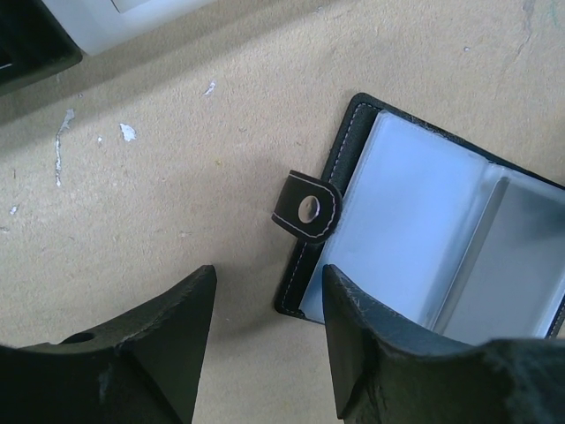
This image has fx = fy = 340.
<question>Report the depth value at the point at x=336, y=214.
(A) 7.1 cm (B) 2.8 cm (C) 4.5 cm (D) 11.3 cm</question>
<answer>D</answer>
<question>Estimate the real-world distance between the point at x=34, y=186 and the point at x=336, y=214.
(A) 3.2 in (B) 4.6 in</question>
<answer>B</answer>
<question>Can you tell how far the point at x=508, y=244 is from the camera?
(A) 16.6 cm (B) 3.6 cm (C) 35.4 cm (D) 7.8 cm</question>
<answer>A</answer>
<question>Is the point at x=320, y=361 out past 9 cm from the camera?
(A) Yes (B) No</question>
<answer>A</answer>
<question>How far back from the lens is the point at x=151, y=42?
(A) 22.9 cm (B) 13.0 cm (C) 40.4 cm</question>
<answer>B</answer>
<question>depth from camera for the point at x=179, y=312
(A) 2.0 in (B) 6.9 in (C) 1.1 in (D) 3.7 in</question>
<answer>D</answer>
